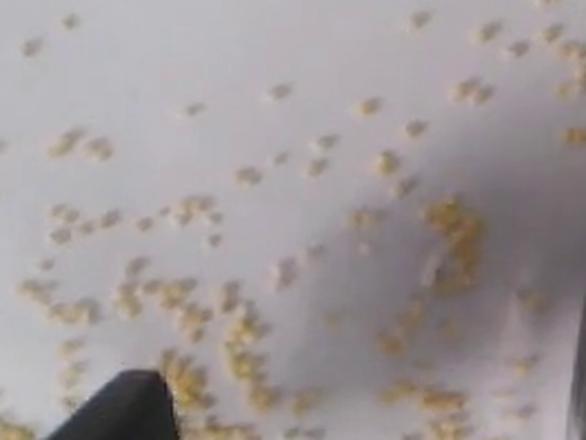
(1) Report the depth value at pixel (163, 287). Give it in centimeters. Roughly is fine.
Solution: 13 cm
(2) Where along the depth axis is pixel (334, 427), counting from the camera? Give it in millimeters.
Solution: 136 mm
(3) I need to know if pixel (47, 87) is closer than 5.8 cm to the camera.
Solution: no
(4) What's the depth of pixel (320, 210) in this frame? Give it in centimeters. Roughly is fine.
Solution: 13 cm
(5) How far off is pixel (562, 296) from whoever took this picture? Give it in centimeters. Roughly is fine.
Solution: 13 cm
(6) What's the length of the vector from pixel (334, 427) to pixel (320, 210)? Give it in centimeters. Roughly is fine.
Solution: 3 cm
